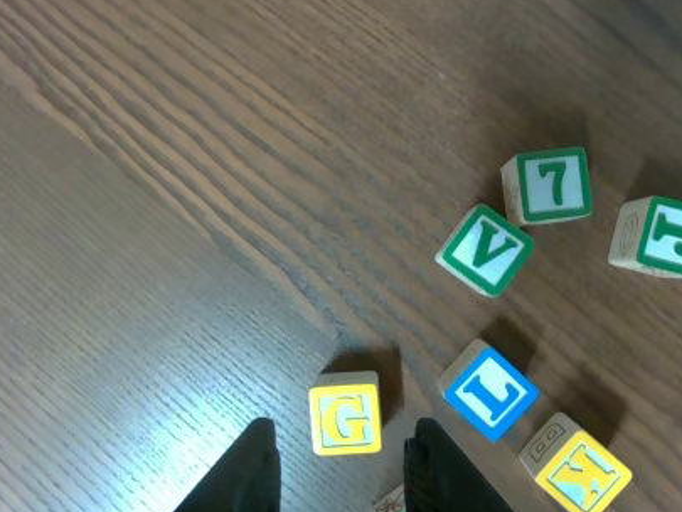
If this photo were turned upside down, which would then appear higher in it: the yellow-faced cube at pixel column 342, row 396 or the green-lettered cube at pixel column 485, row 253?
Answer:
the yellow-faced cube
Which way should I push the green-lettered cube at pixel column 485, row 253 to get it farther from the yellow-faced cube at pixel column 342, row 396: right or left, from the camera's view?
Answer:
right
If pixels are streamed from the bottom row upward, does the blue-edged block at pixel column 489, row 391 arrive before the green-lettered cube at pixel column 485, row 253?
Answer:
yes
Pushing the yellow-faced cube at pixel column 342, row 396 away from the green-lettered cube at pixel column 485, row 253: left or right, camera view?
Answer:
left
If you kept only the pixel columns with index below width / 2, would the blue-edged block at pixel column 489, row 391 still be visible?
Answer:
no
